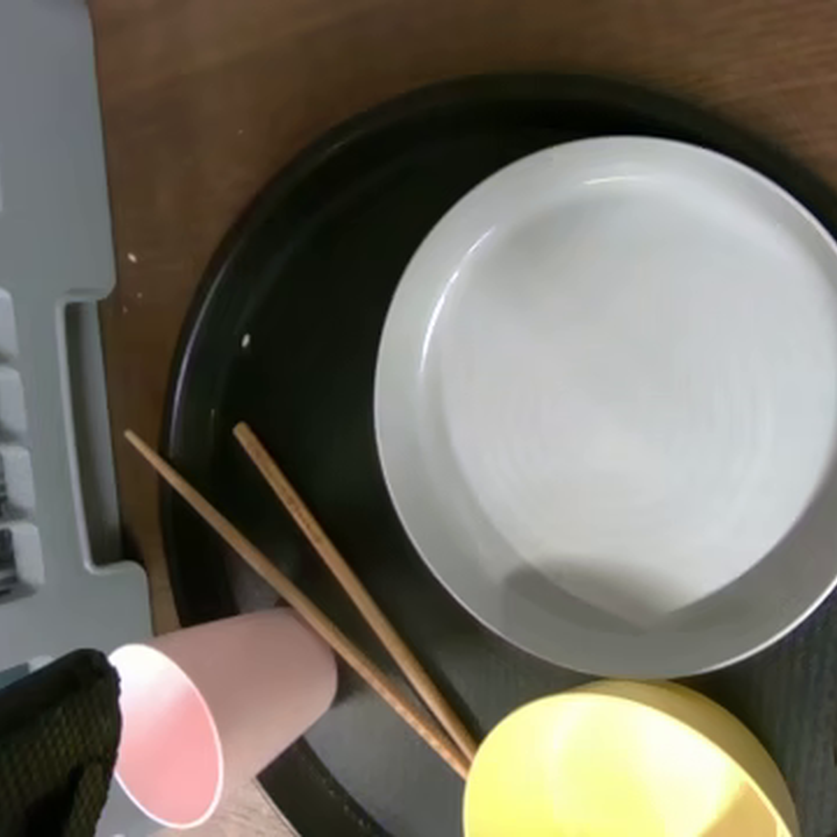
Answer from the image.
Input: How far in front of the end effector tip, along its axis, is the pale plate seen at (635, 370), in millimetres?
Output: 183
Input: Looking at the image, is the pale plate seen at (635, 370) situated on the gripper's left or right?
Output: right
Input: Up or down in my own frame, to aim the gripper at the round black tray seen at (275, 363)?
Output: down
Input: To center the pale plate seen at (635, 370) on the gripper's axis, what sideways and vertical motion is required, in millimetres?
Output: 57 right, 27 down
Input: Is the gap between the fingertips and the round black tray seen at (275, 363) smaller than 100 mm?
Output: No.
